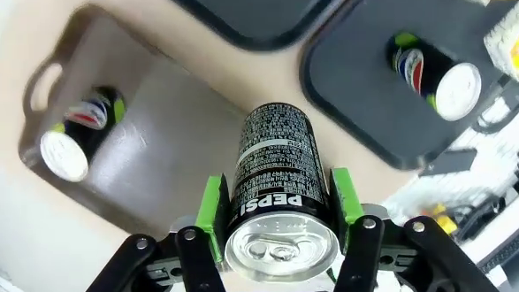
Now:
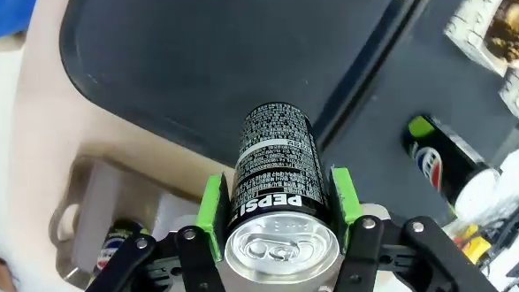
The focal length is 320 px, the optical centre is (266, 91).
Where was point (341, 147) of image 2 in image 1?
[329, 44]
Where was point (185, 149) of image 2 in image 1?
[184, 15]
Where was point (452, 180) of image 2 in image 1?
[433, 74]
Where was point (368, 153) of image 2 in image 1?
[353, 59]
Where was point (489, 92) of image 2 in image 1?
[473, 34]
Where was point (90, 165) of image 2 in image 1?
[89, 21]
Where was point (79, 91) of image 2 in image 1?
out of view
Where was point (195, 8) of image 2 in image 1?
out of view
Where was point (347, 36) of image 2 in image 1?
out of view
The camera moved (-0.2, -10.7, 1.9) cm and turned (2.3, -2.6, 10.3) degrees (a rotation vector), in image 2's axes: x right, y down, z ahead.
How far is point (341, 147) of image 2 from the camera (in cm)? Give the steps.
In image 1: (329, 44)
Lens distortion: small
With the camera's turn undone = (329, 44) rotated by (-2.3, 2.6, -10.3) degrees = (335, 45)
Shift in y = 45 − 147 = -102 px
Pixels from centre = 45 − 91 = -46 px
Depth = (focal length × move down − pixels from centre × move ahead) ÷ shift = (320 × (-10.7) − (-46) × 1.9) ÷ (-102) = (-3424 − (-87.4)) ÷ (-102) = -3336.6 ÷ (-102) = 32.7 cm
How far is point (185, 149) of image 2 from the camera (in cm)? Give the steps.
In image 1: (184, 15)
Lens distortion: small
With the camera's turn undone = (184, 15) rotated by (-2.3, 2.6, -10.3) degrees = (189, 43)
Shift in y = 43 − 149 = -106 px
Pixels from centre = 43 − 91 = -48 px
Depth = (focal length × move down − pixels from centre × move ahead) ÷ shift = (320 × (-10.7) − (-48) × 1.9) ÷ (-106) = (-3424 − (-91.2)) ÷ (-106) = -3332.8 ÷ (-106) = 31.4 cm
